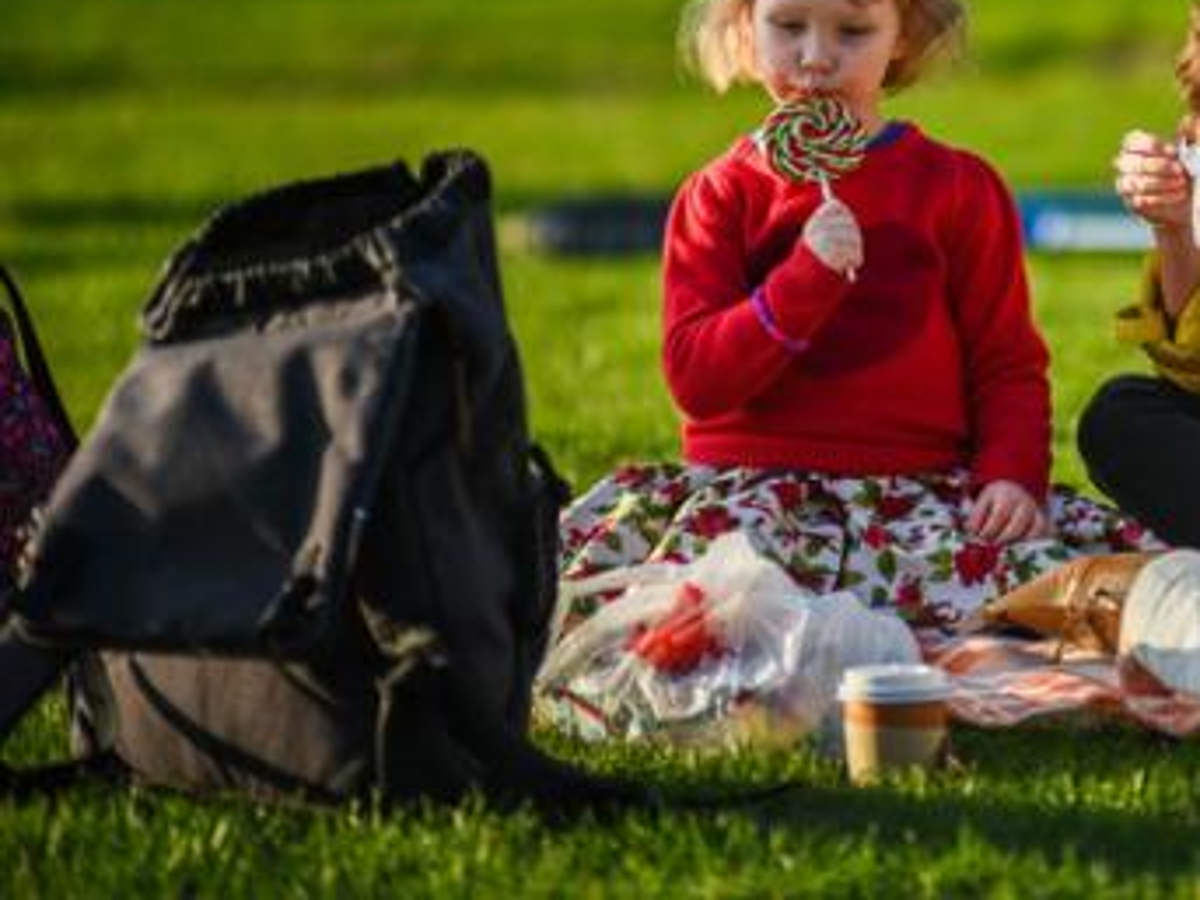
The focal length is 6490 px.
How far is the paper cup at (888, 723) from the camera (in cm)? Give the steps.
Edges: (878, 664), (877, 781)
Physical span ≈ 14.7 cm
Apparent span = √((878 − 877)² + (781 − 664)²) = 117 px
Distance from the camera = focal length × physical span / apparent span = 6490 × 14.7 / 117 = 815.4 cm
